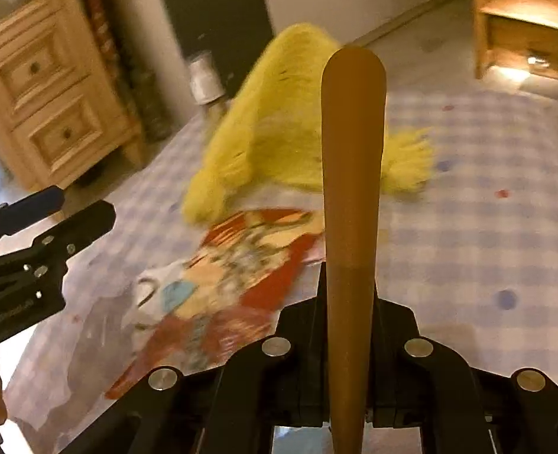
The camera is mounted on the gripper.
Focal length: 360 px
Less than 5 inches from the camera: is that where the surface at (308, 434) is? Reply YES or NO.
NO
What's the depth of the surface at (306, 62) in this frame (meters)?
0.264 meters
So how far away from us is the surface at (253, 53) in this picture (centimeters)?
118.6 centimeters
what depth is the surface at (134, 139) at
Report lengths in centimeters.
124.1 centimeters
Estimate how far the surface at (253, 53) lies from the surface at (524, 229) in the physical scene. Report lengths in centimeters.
117.8 centimeters
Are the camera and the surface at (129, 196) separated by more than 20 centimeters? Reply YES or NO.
YES
